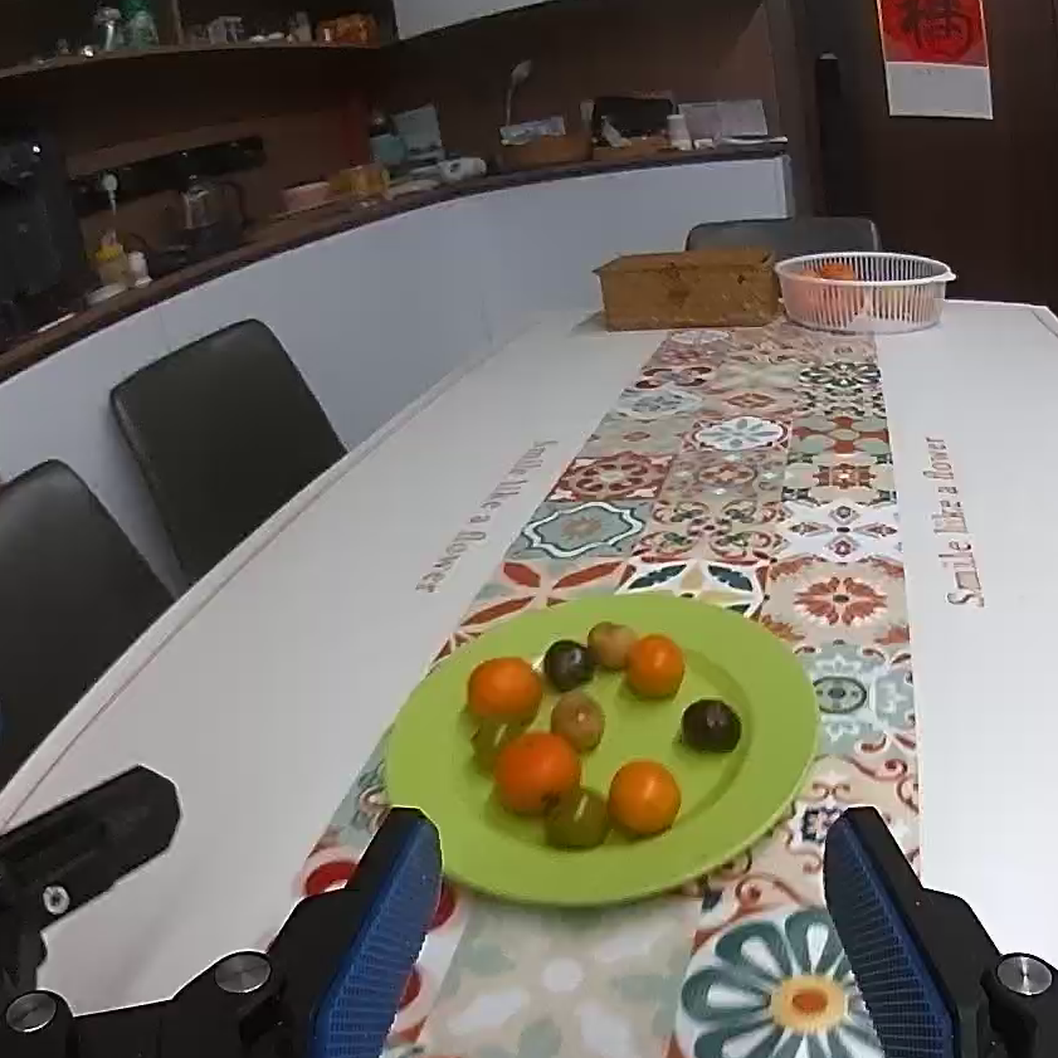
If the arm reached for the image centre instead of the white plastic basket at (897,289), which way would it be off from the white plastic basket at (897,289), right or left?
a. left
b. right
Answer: a. left
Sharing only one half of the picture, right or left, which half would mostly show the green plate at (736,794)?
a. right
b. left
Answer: a. right
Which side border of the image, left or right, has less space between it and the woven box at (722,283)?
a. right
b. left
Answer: a. right
